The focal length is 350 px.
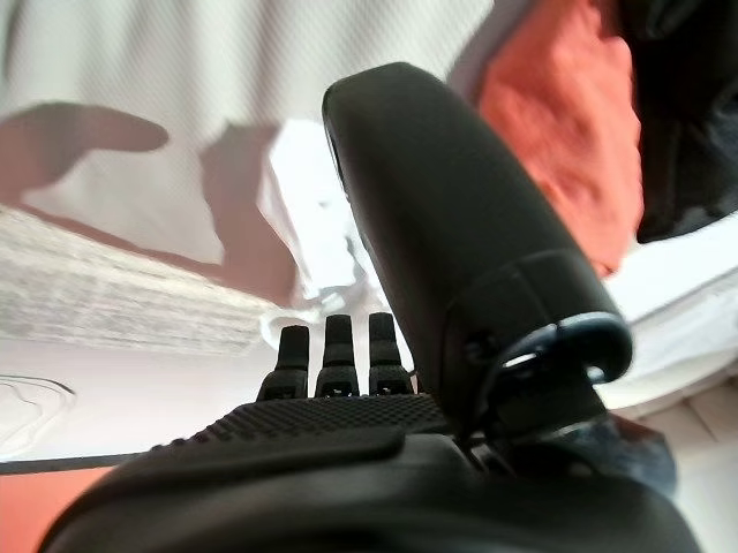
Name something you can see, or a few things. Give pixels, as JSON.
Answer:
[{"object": "white cloth", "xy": [306, 220]}, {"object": "orange cloth", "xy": [554, 128]}]

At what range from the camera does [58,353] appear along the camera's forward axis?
1.124 meters

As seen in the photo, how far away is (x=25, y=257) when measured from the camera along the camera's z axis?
80.5cm

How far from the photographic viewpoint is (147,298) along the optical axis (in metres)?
1.044

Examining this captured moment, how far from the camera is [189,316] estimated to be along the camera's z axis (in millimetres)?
1168

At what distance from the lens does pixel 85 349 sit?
115.0 cm

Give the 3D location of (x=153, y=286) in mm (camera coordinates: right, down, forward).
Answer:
(-590, 42, 1006)

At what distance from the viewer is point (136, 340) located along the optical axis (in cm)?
118.9

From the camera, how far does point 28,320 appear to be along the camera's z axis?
3.188ft

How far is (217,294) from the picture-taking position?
44.10 inches

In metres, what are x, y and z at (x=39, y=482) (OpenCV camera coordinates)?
(-1.553, 1.017, 1.688)

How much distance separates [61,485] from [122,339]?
122.9 cm

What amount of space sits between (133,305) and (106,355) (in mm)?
307

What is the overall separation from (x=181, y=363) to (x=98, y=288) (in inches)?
21.42
